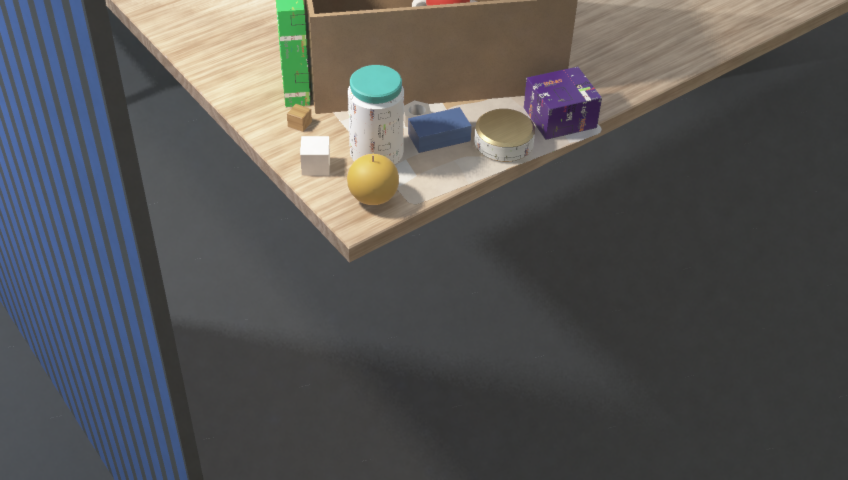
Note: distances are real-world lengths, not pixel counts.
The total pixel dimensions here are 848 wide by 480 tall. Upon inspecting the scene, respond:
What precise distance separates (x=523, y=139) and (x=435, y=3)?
0.291 m

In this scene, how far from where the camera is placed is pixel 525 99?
66.81 inches

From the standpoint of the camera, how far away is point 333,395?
2.367 m

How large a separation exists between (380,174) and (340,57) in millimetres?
216

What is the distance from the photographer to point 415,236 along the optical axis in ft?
8.856

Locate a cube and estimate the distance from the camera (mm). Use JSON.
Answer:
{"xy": [315, 155], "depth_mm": 1572}

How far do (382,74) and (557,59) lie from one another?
29.8 cm

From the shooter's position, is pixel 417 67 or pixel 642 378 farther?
pixel 642 378

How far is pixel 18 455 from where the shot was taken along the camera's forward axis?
88.46 inches

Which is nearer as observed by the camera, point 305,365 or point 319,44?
point 319,44

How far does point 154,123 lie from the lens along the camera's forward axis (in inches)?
116.88

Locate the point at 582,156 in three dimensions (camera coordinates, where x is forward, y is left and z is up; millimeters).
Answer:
(2915, -403, 212)

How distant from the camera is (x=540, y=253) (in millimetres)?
2669

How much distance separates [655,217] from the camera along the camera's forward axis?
276.3 cm

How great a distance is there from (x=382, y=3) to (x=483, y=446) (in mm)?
918

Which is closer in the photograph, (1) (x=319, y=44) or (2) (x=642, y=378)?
(1) (x=319, y=44)

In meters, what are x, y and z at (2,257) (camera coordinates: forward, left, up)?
(2.197, 0.808, -0.034)

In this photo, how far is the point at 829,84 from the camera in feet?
10.340
